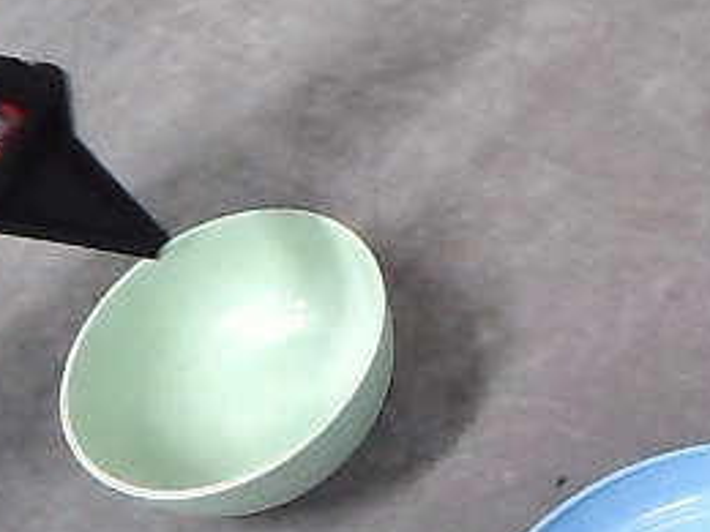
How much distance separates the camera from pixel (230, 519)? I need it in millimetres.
Approx. 500 mm
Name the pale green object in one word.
Bowl
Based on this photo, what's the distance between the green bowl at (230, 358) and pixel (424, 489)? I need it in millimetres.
Approx. 122 mm
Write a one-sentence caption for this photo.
A black gripper tip touches the rim of a tilted, empty pale green bowl on a grey surface.
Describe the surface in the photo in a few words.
Mottled grey surface
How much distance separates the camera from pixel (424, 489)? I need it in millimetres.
Approx. 470 mm
